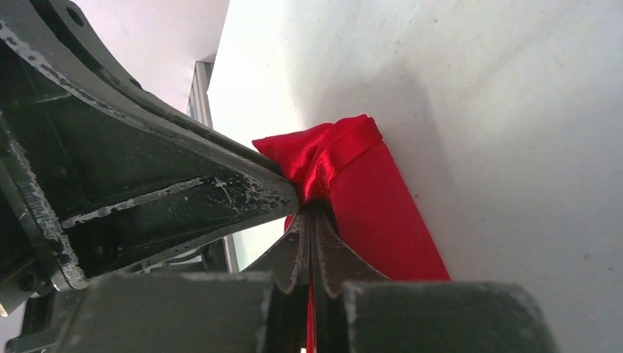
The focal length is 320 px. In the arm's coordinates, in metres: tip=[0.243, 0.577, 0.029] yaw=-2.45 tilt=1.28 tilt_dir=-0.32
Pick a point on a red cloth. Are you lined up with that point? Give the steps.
Red cloth: at (333, 158)
Where the gripper would land, going straight down: (310, 212)
Gap right in the picture ≈ 0.033 m
Gap up in the picture ≈ 0.022 m
Picture right, in the arm's axes = (cos(yaw), sin(yaw)) = (cos(-2.45), sin(-2.45)) = (-0.770, -0.638)
Picture up, in the arm's axes = (-sin(yaw), cos(yaw)) = (0.638, -0.770)
Move = gap right × picture right + gap up × picture up = 0.033 × (-0.770, -0.638) + 0.022 × (0.638, -0.770) = (-0.011, -0.038) m
Goal = tip + move = (0.243, 0.577) + (-0.011, -0.038) = (0.232, 0.539) m
Length of the move = √((-0.011)² + (-0.038)²) = 0.040 m
Lined up (within 0.02 m)? 0.040 ≥ 0.02, so no
